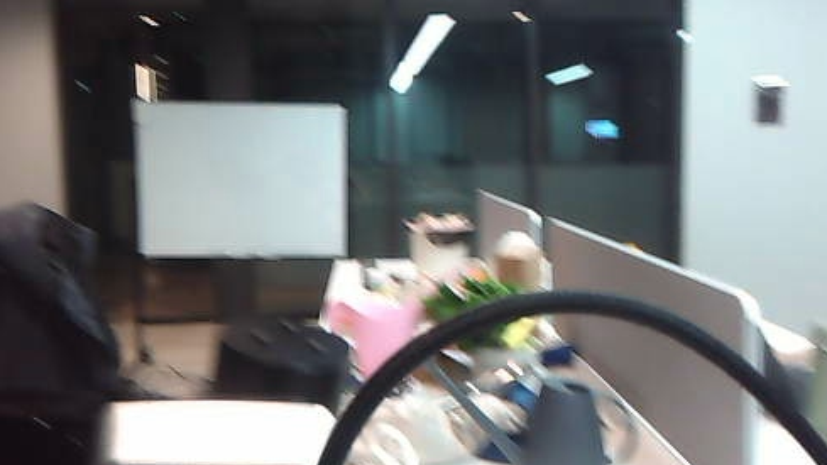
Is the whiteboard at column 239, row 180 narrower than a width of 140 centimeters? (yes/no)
yes
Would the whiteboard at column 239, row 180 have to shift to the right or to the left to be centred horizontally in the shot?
right
